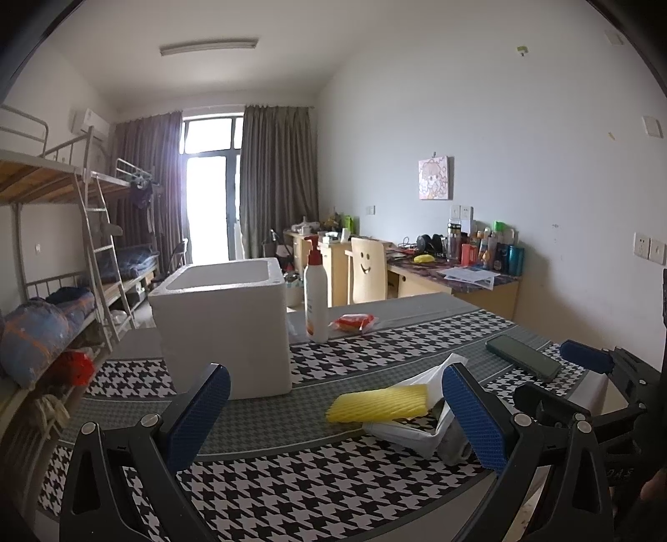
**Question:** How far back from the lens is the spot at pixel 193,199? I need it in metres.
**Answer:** about 3.284 metres

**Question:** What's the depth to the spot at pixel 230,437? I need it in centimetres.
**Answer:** about 24.8 centimetres

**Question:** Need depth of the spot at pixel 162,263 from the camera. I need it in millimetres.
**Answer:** about 3060 millimetres

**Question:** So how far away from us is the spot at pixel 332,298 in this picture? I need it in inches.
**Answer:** about 82.5 inches

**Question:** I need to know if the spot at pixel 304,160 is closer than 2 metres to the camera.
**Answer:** no

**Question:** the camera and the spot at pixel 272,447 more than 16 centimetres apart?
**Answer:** yes

